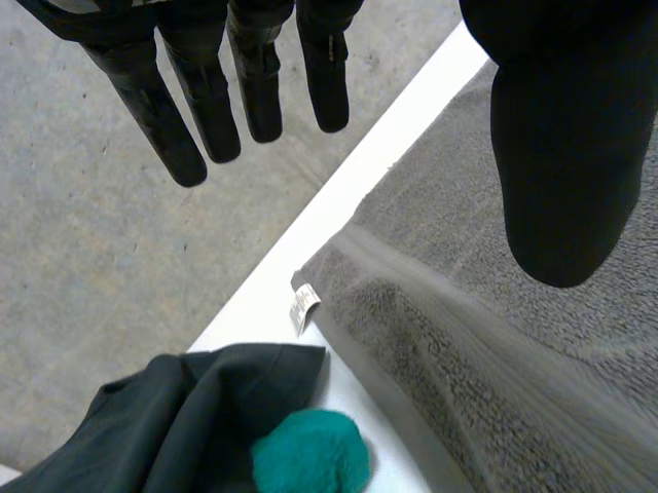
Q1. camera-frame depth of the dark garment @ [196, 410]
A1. 0.214 m

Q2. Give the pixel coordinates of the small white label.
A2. [302, 306]

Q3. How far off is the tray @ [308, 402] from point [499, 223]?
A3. tray not visible

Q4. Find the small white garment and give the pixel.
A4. not in view

